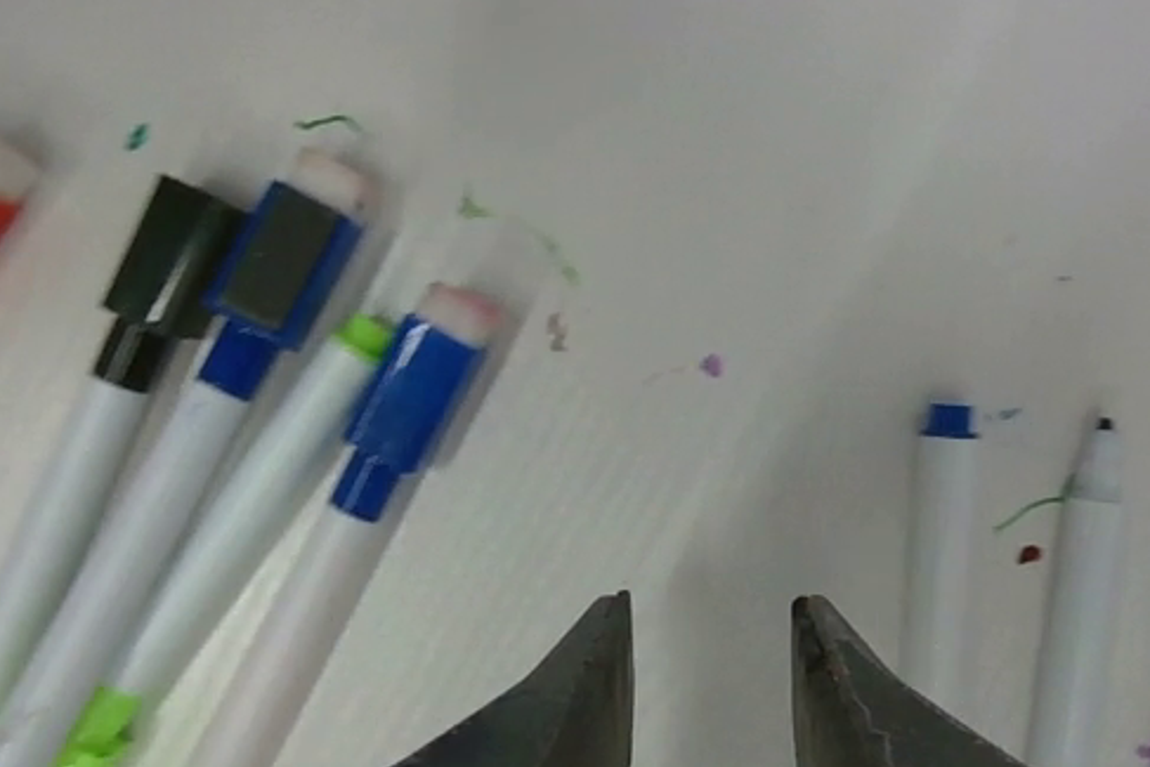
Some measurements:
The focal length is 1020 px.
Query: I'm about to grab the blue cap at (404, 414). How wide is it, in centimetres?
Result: My estimate is 1.3 centimetres.
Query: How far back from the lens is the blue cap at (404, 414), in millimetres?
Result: It's 160 millimetres away.
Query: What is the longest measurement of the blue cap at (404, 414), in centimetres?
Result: I'd guess 3.2 centimetres.
